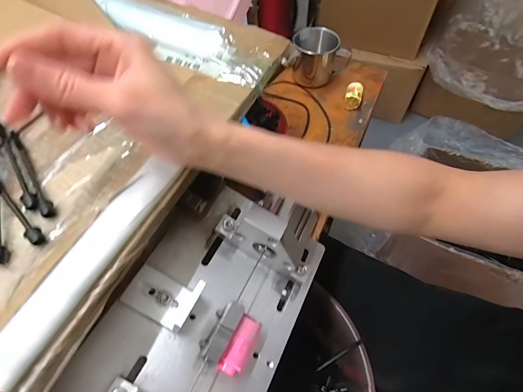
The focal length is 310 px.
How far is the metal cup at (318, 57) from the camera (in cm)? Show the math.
Endpoints: (319, 26), (319, 87)
True size ≈ 10.3 cm
Size in pixels = 87 - 26 = 61 px
Distance = focal length · true size / size in pixels = 310 · 10.3 / 61 = 52.3 cm
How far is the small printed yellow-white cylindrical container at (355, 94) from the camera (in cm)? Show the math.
Endpoints: (355, 81), (351, 110)
True size ≈ 4.7 cm
Size in pixels = √((355 - 351)² + (110 - 81)²) = 29 px
Distance = focal length · true size / size in pixels = 310 · 4.7 / 29 = 50.2 cm
